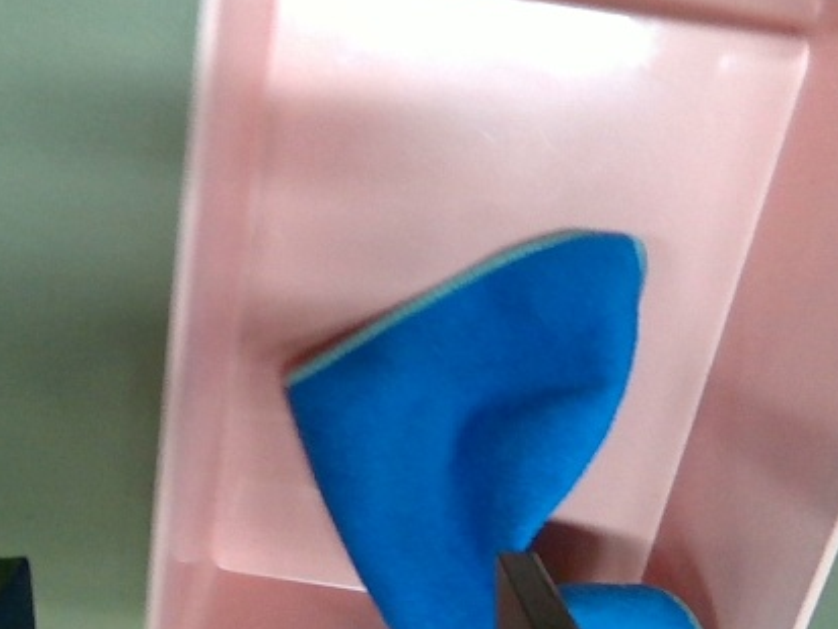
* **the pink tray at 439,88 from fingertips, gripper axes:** right by 63 mm / up by 120 mm / forward by 180 mm
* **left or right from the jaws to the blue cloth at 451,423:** right
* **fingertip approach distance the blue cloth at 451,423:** 190 mm
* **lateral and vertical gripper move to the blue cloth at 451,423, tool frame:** right by 73 mm / down by 28 mm
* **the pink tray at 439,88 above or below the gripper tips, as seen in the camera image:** above
